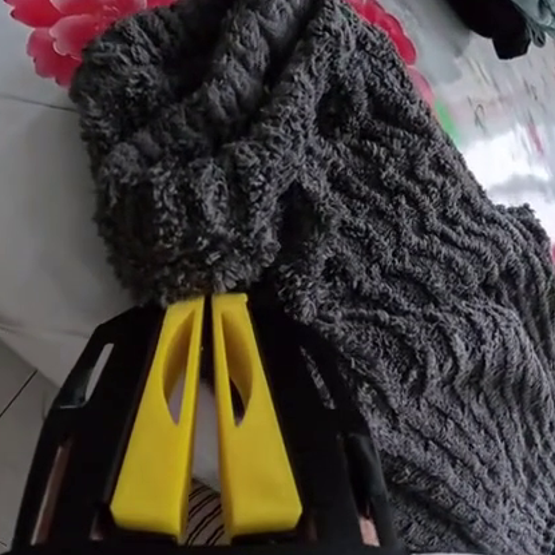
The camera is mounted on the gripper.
In terms of depth, which comes first from the camera: point (x=468, y=142) or point (x=58, y=294)? Answer: point (x=58, y=294)
Which one is deeper in the image, point (x=500, y=150) or point (x=155, y=415)? Answer: point (x=500, y=150)
In this picture, how far from the camera is point (x=123, y=363)? Answer: about 86 millimetres
Compare point (x=62, y=47) with point (x=329, y=500): which one is closer to the camera? Answer: point (x=329, y=500)
How distant is point (x=468, y=142) from point (x=62, y=47)? Answer: about 391 millimetres
